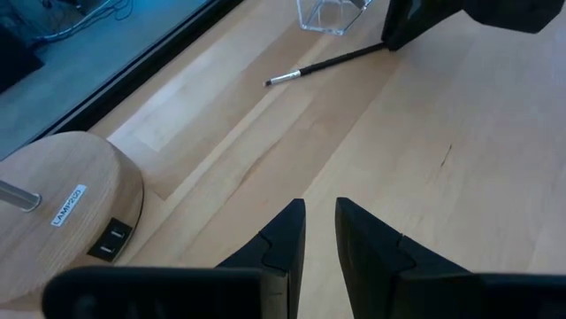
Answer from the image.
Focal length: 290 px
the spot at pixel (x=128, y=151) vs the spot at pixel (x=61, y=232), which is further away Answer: The spot at pixel (x=128, y=151)
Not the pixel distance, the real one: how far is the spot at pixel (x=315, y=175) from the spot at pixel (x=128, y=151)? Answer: About 18.4 cm
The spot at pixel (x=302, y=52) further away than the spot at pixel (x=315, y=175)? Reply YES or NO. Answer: YES
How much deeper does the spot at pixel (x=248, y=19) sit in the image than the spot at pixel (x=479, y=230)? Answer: About 17.9 cm
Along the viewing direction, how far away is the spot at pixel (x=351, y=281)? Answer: About 8.3 cm
